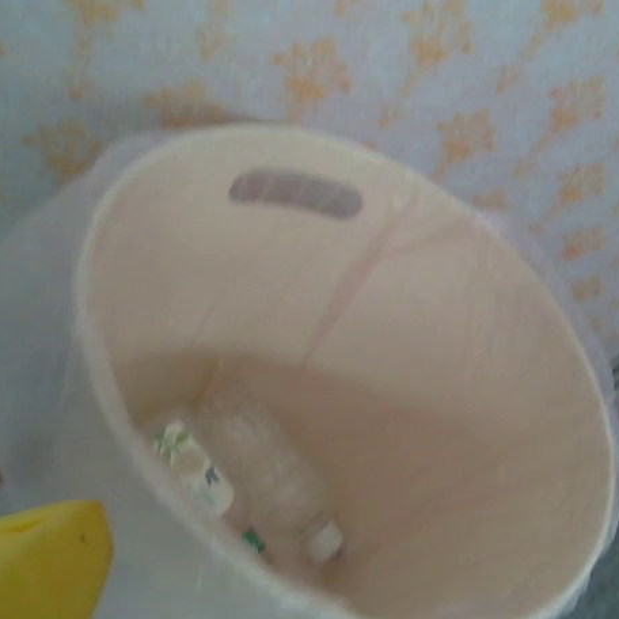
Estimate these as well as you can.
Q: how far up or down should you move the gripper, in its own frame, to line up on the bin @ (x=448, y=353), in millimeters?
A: Down 110 millimeters
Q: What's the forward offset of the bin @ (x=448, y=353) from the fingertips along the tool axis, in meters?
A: 0.265 meters
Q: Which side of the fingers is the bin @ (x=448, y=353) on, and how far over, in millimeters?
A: Right 57 millimeters
